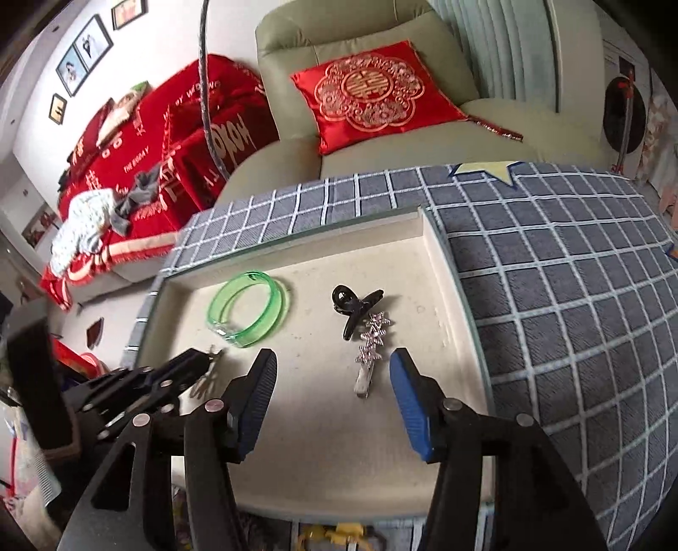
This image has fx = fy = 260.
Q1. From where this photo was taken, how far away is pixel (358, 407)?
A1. By my estimate, pixel (358, 407) is 0.155 m from the camera.

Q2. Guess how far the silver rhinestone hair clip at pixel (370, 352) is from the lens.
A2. In camera coordinates, the silver rhinestone hair clip at pixel (370, 352) has a depth of 0.170 m.

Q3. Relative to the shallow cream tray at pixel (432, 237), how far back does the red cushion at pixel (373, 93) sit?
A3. The camera's distance to the red cushion at pixel (373, 93) is greater than its distance to the shallow cream tray at pixel (432, 237) by 0.363 m.

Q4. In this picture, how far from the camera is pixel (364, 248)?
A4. In camera coordinates, pixel (364, 248) has a depth of 0.231 m.

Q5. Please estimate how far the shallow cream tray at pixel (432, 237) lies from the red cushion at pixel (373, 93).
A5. In the real scene, the shallow cream tray at pixel (432, 237) and the red cushion at pixel (373, 93) are separated by 0.607 m, point to point.

